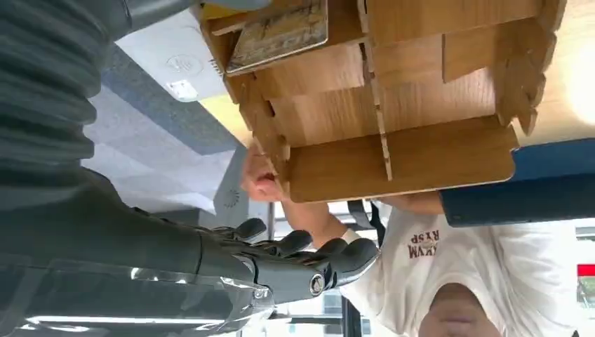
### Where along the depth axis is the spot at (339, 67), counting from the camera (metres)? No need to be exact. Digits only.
0.22

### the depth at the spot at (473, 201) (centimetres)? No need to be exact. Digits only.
48

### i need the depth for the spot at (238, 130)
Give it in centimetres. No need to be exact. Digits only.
44

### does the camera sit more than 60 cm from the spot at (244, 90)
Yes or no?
no

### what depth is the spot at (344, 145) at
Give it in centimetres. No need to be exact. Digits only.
30

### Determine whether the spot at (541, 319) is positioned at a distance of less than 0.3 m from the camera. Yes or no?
no

